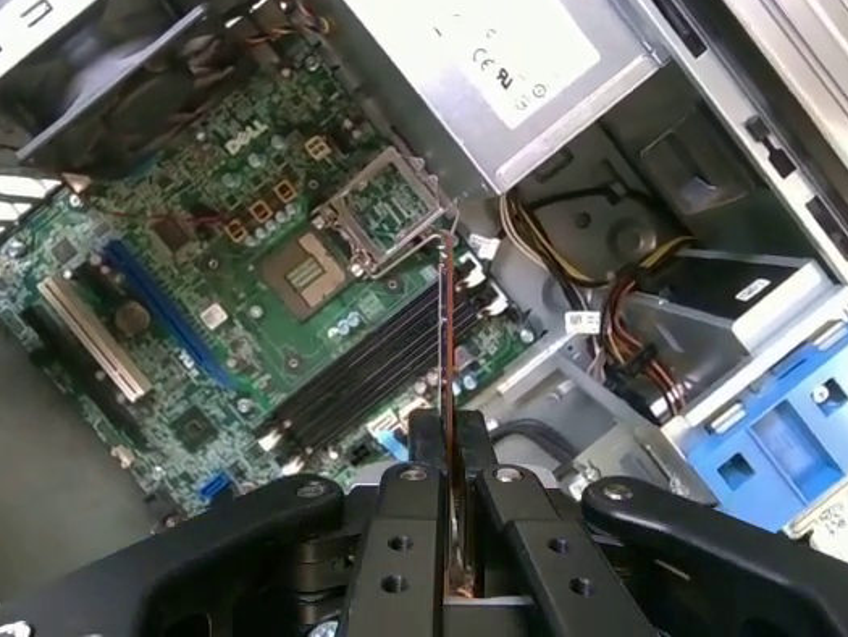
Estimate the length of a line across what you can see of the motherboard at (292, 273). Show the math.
Physical size ≈ 24.9 cm
Edge pixels: (97, 434), (422, 168)
Size in the image = √((422 - 97)² + (434 - 168)²) = 420 px
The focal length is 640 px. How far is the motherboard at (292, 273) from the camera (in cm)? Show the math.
Distance from the camera = focal length · physical size / size in the image = 640 · 24.9 / 420 = 37.9 cm
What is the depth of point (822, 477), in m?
0.23
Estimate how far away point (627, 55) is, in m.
0.23
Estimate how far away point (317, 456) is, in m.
0.38
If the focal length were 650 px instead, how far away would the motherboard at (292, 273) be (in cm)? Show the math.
Distance from the camera = focal length · physical size / size in the image = 650 · 24.9 / 420 = 38.5 cm
